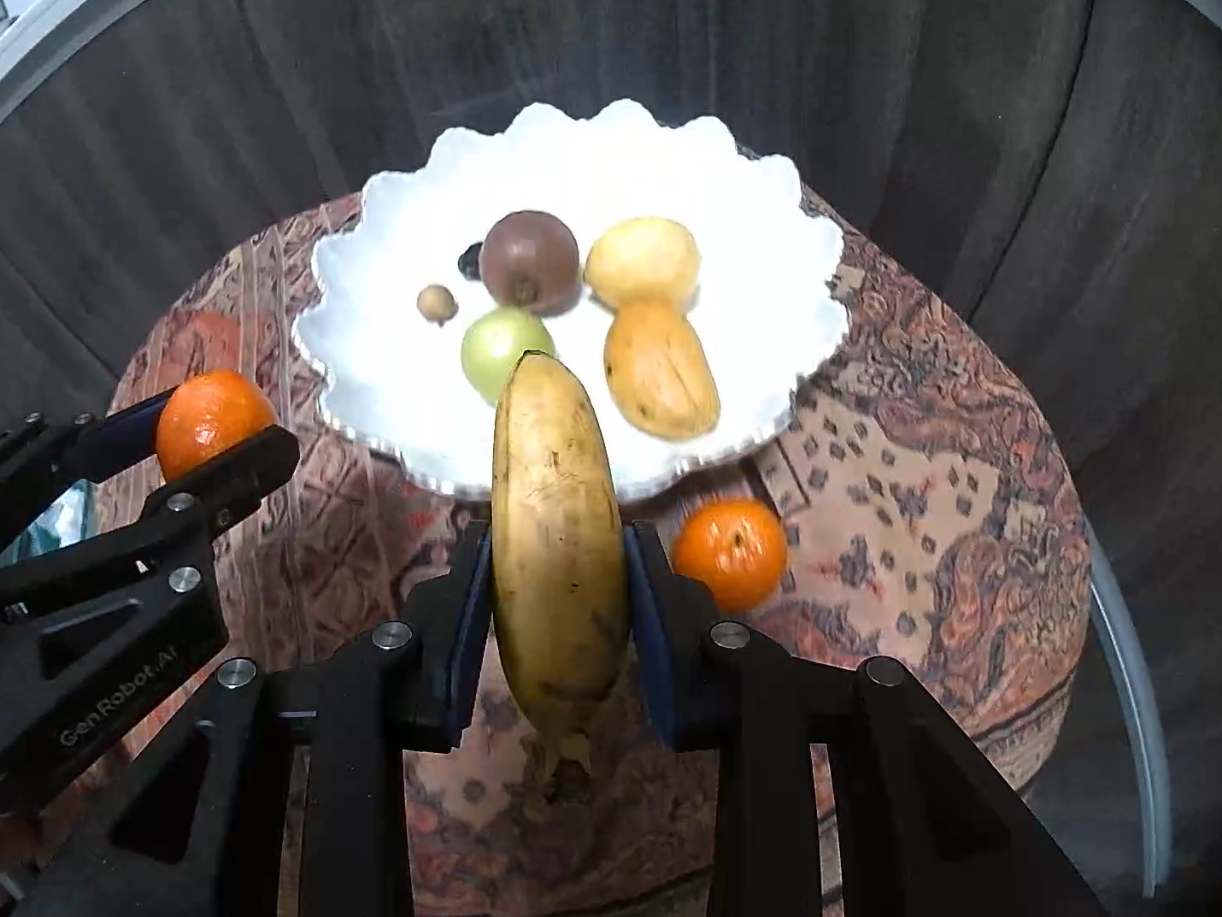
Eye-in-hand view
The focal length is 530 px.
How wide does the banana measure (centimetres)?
2.8 centimeters.
